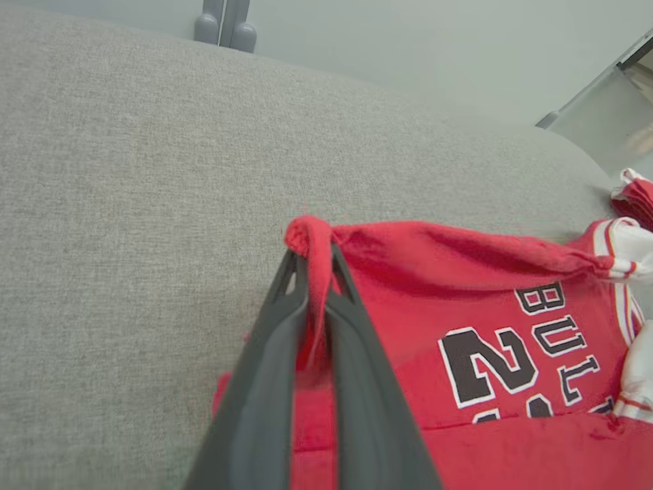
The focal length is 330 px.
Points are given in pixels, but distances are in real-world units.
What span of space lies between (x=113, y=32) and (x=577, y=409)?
0.466 metres

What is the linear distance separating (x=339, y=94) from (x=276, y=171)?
0.475 ft

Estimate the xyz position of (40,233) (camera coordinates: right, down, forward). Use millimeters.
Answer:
(-141, -5, 150)

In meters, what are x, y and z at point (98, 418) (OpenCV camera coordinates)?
(-0.094, 0.073, 0.130)

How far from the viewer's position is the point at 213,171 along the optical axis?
21.0 cm

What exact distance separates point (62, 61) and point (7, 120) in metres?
0.068

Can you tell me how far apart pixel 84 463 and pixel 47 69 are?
0.776 feet

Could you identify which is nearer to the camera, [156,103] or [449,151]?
[156,103]

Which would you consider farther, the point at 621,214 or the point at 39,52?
the point at 621,214

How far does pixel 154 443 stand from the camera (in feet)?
0.443

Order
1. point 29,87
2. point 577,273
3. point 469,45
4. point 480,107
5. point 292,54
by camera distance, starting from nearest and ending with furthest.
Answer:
point 29,87, point 577,273, point 292,54, point 469,45, point 480,107

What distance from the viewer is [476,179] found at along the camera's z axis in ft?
1.104

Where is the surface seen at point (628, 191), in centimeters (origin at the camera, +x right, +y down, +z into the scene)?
(38.1, -6.8, 42.6)

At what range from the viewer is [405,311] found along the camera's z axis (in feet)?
0.719

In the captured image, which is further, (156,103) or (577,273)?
(577,273)

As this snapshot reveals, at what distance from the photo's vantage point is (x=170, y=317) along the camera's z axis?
6.25 inches

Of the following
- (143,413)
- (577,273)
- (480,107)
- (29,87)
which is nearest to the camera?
(143,413)

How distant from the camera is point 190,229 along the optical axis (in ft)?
0.605

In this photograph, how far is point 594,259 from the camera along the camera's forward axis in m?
0.288

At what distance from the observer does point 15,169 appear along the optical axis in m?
0.159

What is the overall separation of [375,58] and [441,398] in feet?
2.283

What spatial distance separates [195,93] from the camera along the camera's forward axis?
0.792 feet

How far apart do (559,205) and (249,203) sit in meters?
0.365
